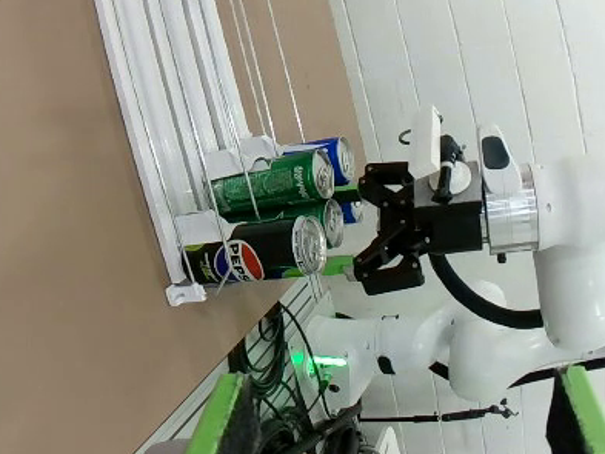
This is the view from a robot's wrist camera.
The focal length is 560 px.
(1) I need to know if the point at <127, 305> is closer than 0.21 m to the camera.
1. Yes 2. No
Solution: 2.
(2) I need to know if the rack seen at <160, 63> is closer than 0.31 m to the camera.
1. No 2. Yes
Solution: 1.
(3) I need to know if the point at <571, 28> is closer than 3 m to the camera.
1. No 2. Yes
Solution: 2.
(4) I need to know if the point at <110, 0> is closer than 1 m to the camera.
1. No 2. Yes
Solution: 2.
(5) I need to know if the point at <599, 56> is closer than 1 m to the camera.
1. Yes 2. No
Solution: 2.
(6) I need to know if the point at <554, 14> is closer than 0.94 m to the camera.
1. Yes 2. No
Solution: 2.
